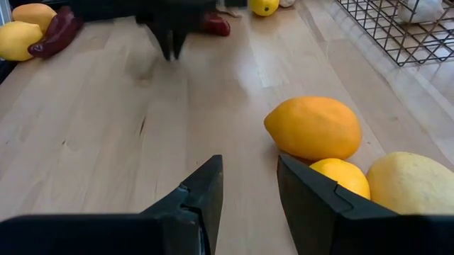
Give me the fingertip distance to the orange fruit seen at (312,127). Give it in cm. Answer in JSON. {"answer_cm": 9.4}
